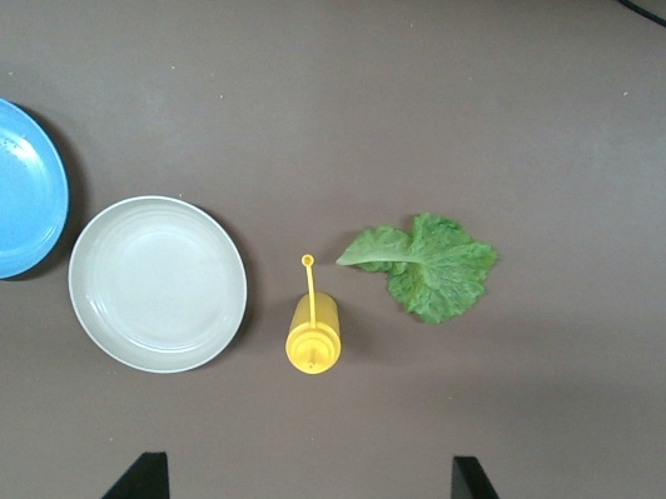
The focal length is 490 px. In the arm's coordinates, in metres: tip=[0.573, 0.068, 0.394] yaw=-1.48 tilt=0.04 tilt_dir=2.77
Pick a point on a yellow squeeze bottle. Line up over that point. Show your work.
Yellow squeeze bottle: pixel (313, 338)
Spot straight below the gripper: (340, 289)
Error right in the image ≈ -0.020 m
Error up in the image ≈ -0.019 m
Image right, in the arm's axes = (cos(yaw), sin(yaw)) = (cos(-1.48), sin(-1.48)) = (0.091, -0.996)
Image up, in the arm's axes = (-sin(yaw), cos(yaw)) = (0.996, 0.091)
Move = error right × image right + error up × image up = -0.020 × (0.091, -0.996) + (-0.019) × (0.996, 0.091) = (-0.021, 0.018) m
New position = tip + move = (0.573, 0.068) + (-0.021, 0.018) = (0.552, 0.086) m
Length of the move = √((-0.021)² + 0.018²) = 0.028 m
Lined up to begin with (within 0.02 m)? 0.028 ≥ 0.02, so no
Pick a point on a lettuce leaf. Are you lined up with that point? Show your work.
Lettuce leaf: pixel (436, 267)
Spot straight below the gripper: (340, 289)
Error right in the image ≈ 0.106 m
Error up in the image ≈ 0.026 m
Image right, in the arm's axes = (cos(yaw), sin(yaw)) = (cos(-1.48), sin(-1.48)) = (0.091, -0.996)
Image up, in the arm's axes = (-sin(yaw), cos(yaw)) = (0.996, 0.091)
Move = error right × image right + error up × image up = 0.106 × (0.091, -0.996) + 0.026 × (0.996, 0.091) = (0.036, -0.103) m
New position = tip + move = (0.573, 0.068) + (0.036, -0.103) = (0.609, -0.035) m
Length of the move = √(0.036² + (-0.103)²) = 0.109 m
Lined up (within 0.02 m)? 0.109 ≥ 0.02, so no
